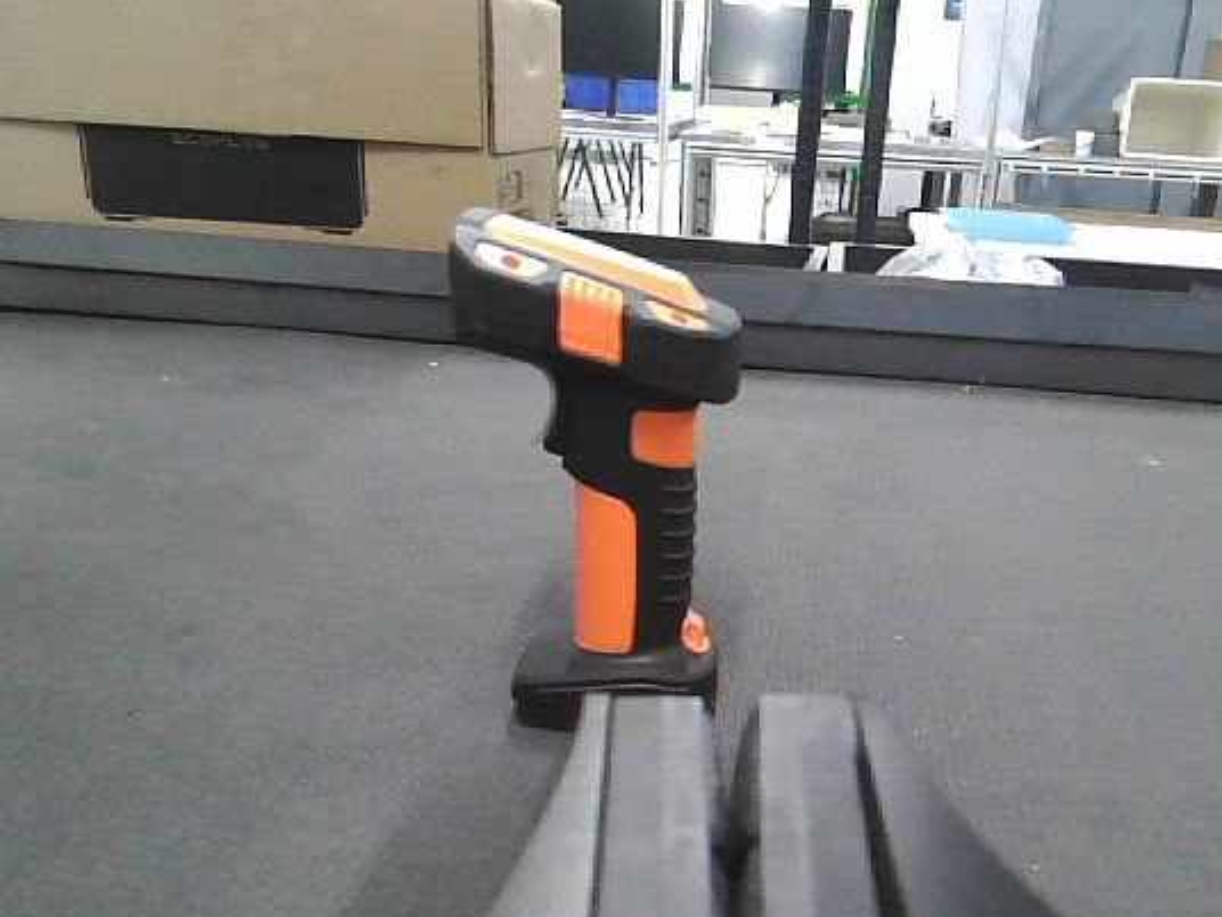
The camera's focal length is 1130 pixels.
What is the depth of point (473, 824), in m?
0.369
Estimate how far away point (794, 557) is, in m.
0.588
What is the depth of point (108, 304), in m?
0.993
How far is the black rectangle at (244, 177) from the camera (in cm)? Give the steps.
True size ≈ 23.9 cm
Endpoints: (85, 168), (362, 185)
Size in the image = √((362 - 85)² + (185 - 168)²) = 278 px
Distance = focal length × true size / size in the image = 1130 × 23.9 / 278 = 97.1 cm
